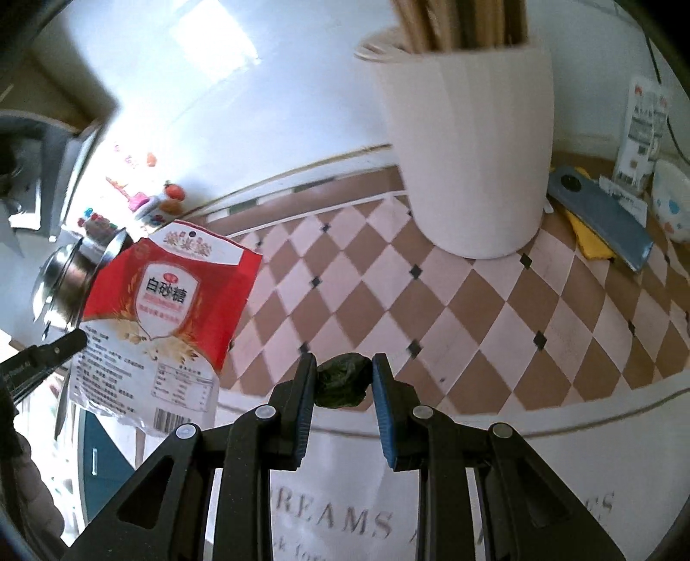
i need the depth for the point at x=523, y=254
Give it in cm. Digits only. 22.3
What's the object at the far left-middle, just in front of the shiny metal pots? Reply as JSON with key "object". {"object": "red and white food package with Chinese text"}
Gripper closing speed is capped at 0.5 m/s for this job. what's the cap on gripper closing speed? 0.5 m/s
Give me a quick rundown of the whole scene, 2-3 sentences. A black two-fingered gripper is holding a small dark green lump over a surface covered with a brown and pink diamond-patterned mat. A pale container full of wooden sticks stands toward the back, with a phone-like object to its right. On the left there's a red and white package with Chinese text, with shiny metal cookware behind it.
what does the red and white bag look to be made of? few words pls Thin flexible plastic
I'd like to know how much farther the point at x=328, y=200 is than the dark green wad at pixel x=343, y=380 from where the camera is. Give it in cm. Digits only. 25.6
